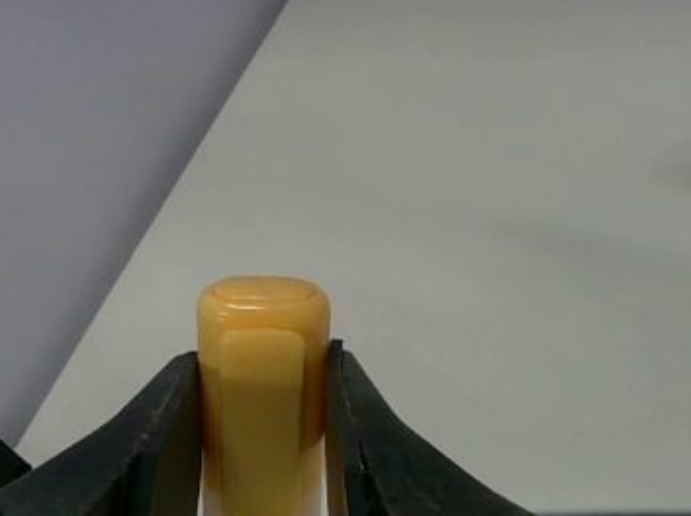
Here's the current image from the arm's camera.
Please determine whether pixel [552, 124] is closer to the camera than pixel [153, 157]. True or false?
True.

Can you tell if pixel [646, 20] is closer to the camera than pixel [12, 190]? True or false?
True.

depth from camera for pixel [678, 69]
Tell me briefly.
Close to 16.3 inches.

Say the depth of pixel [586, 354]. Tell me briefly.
Roughly 14.4 inches.

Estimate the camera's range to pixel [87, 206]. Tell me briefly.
About 25.6 inches.

